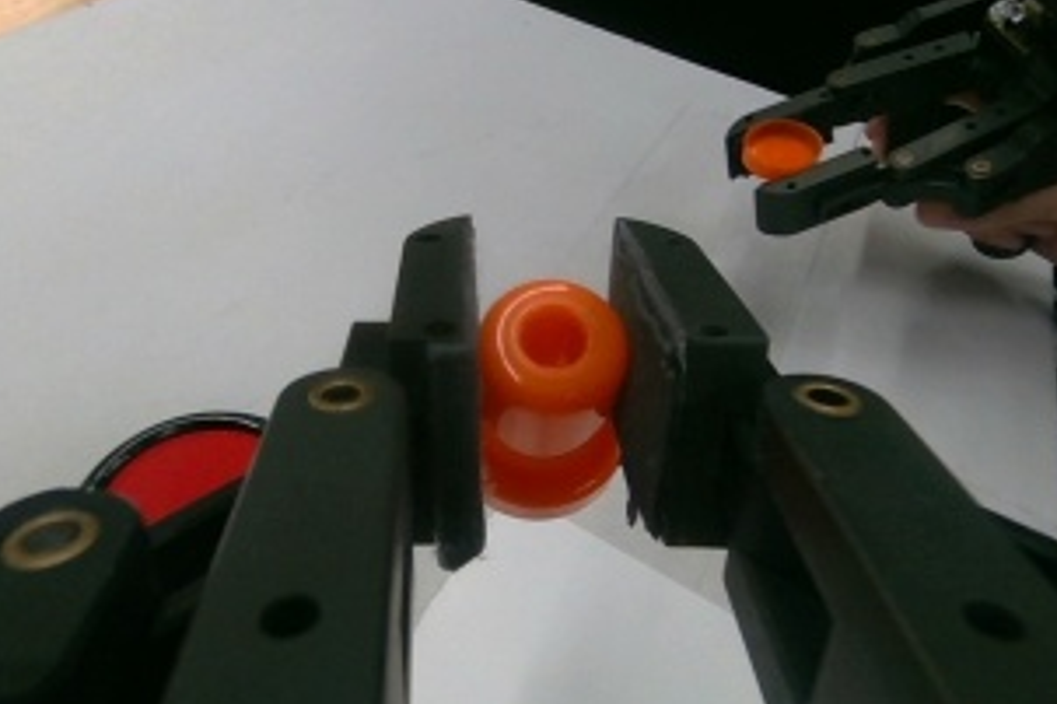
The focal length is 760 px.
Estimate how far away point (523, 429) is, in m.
0.099
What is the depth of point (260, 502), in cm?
6.1
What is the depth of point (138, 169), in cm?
30.7
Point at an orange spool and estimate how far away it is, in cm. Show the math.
Location: (554, 348)
Edge pixels: (554, 281), (554, 516)
Apparent size = 516 − 281 = 235 px
True size ≈ 3.2 cm
Distance from the camera = focal length × true size / apparent size = 760 × 3.2 / 235 = 10.3 cm
